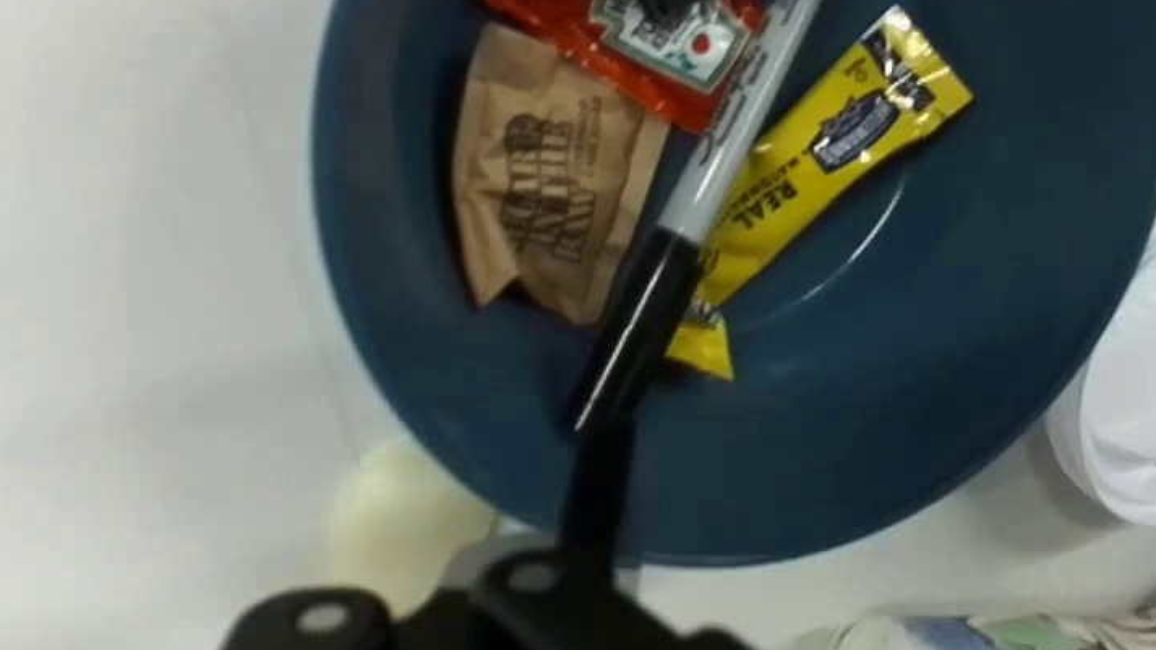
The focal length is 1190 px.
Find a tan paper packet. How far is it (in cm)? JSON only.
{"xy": [561, 145], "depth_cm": 26.4}
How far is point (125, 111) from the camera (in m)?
0.243
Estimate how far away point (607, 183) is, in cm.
27.2
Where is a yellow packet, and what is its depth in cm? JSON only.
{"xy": [877, 104], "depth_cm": 28.4}
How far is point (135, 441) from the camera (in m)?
0.268
